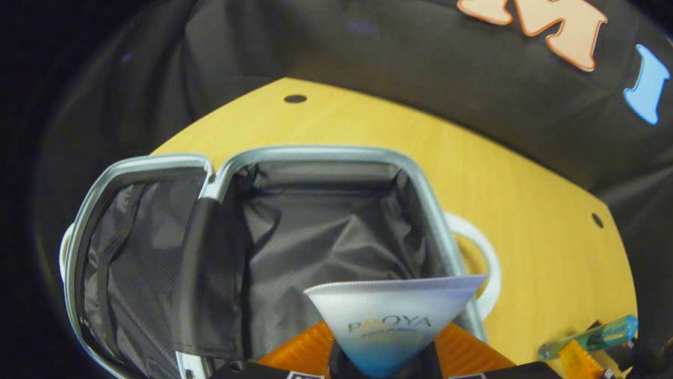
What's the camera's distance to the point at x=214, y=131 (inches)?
About 16 in
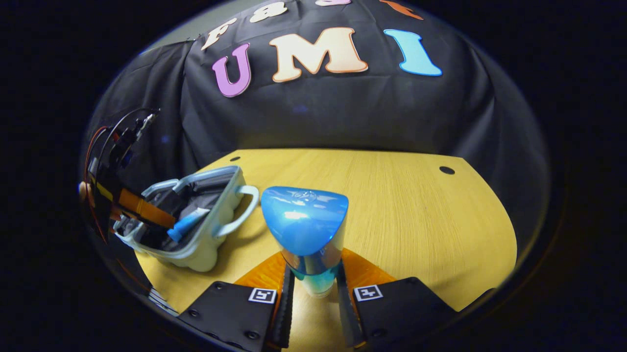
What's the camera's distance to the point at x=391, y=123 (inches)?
About 19 in
